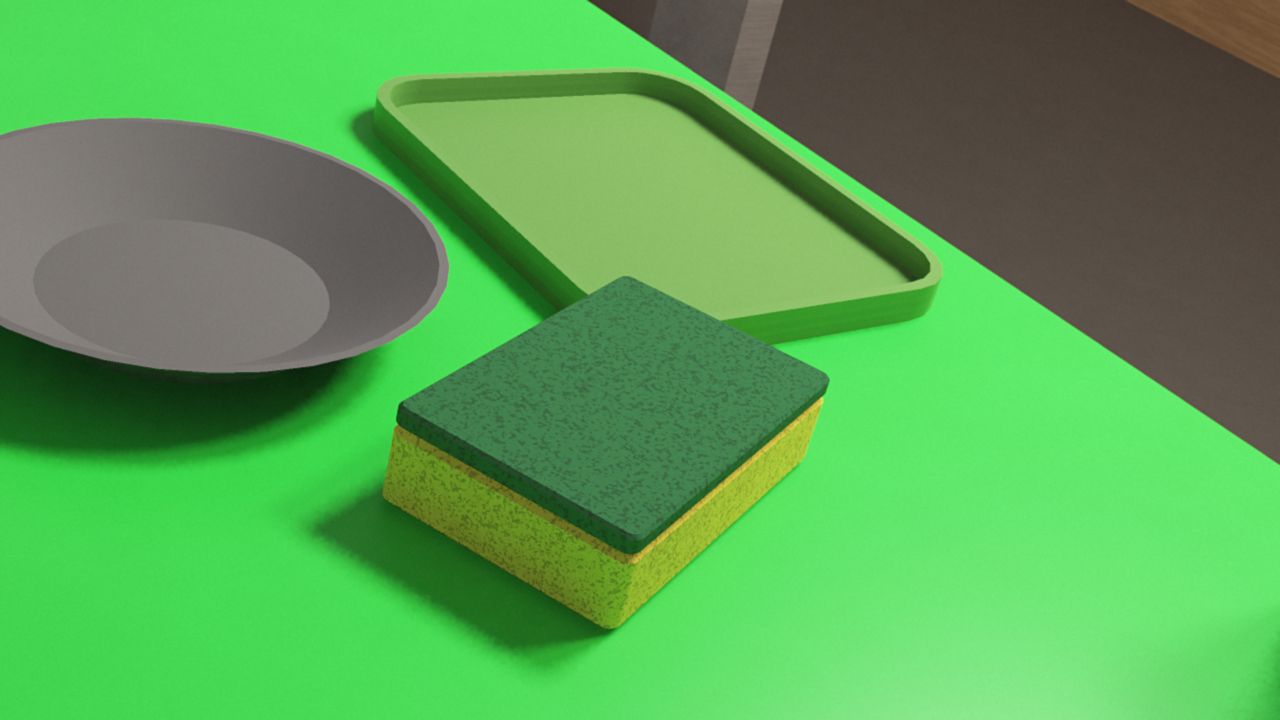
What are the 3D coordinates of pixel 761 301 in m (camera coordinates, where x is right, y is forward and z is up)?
(0.041, 0.540, 0.020)

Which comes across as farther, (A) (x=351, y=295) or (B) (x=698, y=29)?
(B) (x=698, y=29)

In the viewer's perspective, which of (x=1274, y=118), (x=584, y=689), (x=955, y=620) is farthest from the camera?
(x=1274, y=118)

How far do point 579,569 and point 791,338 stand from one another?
0.567 feet

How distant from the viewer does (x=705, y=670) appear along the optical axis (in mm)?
376

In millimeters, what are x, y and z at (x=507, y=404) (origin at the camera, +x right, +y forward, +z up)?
(-33, 400, -11)

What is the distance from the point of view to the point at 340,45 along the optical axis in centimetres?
65.8

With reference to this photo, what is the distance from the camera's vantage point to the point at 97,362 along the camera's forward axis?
417 millimetres

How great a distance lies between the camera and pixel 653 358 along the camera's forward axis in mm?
436

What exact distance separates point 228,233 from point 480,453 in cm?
15.8

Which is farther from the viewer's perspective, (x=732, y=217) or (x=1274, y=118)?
(x=1274, y=118)

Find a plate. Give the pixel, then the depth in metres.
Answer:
(205, 250), 0.482 metres

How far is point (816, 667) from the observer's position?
386 millimetres

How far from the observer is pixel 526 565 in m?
0.384

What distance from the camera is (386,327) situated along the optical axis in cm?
43.8

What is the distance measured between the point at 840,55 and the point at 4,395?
2501 millimetres

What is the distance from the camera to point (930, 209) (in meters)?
2.282

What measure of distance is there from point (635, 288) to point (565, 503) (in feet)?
0.371
